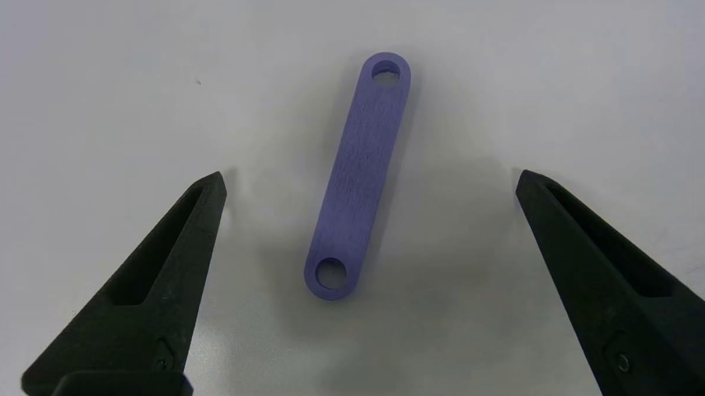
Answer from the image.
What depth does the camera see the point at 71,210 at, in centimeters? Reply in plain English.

The point at 71,210 sits 13.7cm from the camera.

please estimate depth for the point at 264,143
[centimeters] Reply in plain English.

Seen from the camera, the point at 264,143 lies at a depth of 13.8cm.

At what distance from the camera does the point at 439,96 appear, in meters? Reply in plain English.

The camera sees the point at 439,96 at a depth of 0.139m.

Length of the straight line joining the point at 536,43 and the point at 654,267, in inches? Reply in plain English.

The point at 654,267 lies at a distance from the point at 536,43 of about 3.8in.

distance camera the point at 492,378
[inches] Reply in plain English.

The camera is separated from the point at 492,378 by 4.7in.

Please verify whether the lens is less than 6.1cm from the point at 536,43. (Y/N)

N

